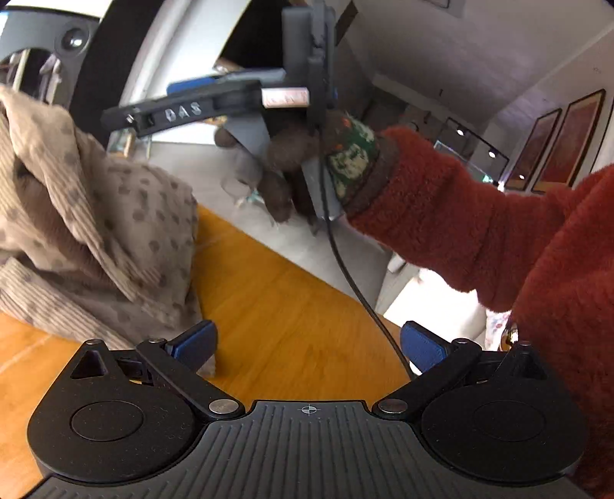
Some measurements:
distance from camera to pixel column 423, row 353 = 11.1 cm.
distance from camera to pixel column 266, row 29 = 224.0 cm.
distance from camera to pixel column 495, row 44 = 206.8 cm.
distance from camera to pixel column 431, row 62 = 342.1 cm.
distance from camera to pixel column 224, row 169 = 230.9 cm.
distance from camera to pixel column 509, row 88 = 268.9 cm.
